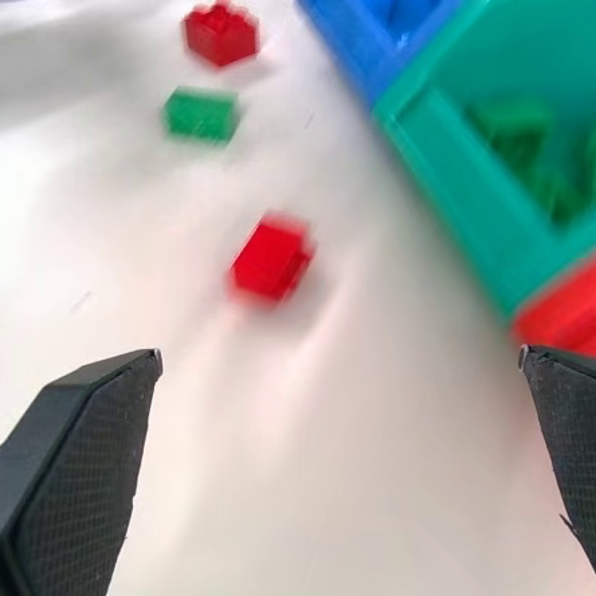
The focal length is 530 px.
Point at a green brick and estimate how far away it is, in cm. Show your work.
Location: (196, 113)
Edge pixels: (163, 110), (237, 119)
Apparent size = √((237 - 163)² + (119 - 110)²) = 75 px
Physical size ≈ 3.5 cm
Distance = focal length × physical size / apparent size = 530 × 3.5 / 75 = 24.7 cm
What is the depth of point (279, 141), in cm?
27.9
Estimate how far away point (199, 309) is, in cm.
21.2
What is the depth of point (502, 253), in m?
0.18
